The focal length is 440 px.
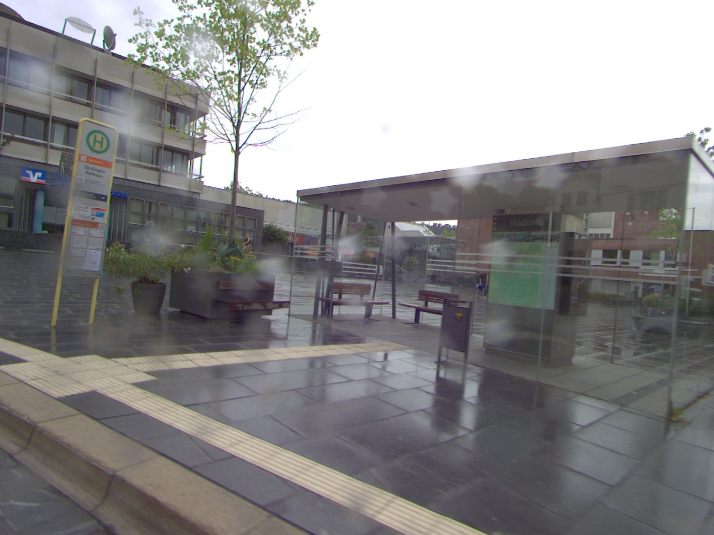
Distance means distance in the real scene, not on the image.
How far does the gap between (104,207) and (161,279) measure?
217 centimetres

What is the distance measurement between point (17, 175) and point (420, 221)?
29117mm

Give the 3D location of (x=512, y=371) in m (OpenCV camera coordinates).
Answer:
(2.28, 1.47, 6.31)

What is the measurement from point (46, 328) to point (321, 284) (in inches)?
198

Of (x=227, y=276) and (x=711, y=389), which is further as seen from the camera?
(x=227, y=276)

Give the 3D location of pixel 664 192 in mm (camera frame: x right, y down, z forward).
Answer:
(4221, -988, 5897)

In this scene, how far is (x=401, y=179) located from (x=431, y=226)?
12.2ft

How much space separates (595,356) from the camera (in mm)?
8525

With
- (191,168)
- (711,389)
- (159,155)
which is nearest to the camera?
(711,389)

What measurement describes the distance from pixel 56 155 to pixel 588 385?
123 feet

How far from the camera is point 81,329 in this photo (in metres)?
6.74

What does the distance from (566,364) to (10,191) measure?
3254 cm

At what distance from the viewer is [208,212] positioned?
36136 mm

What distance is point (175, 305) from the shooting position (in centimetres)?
914

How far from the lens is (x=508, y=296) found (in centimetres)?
736

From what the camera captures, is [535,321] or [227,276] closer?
[535,321]

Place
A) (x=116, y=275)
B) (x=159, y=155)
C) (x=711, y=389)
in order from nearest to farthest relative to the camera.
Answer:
(x=711, y=389) < (x=116, y=275) < (x=159, y=155)

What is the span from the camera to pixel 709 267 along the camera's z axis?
3614 cm

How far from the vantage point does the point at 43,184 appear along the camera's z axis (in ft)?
94.0

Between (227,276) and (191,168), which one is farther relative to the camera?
(191,168)

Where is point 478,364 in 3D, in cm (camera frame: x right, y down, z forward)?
(183, 140, 652)

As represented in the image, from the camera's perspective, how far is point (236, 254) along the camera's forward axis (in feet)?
30.0

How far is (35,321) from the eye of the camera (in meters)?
7.15
